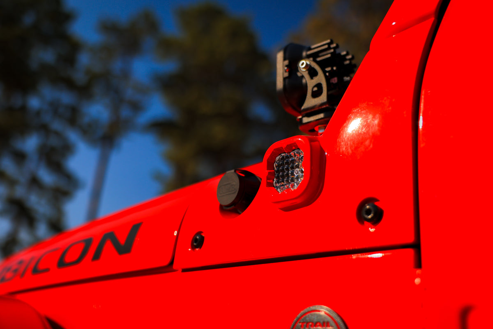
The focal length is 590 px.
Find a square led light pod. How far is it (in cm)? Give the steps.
Pixel: (295, 171)
Endpoints: (285, 210), (303, 136)
Apparent size = √((303 - 285)² + (210 - 136)²) = 76 px
Actual size ≈ 8.2 cm
Distance from the camera = focal length · actual size / apparent size = 590 · 8.2 / 76 = 63.7 cm
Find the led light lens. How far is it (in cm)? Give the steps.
Pixel: (288, 170)
Endpoints: (280, 192), (296, 148)
Apparent size = √((296 - 280)² + (192 - 148)²) = 47 px
Actual size ≈ 5.2 cm
Distance from the camera = focal length · actual size / apparent size = 590 · 5.2 / 47 = 65.3 cm
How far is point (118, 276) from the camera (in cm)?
83.8
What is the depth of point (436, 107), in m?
0.562
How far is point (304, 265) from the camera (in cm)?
61.0
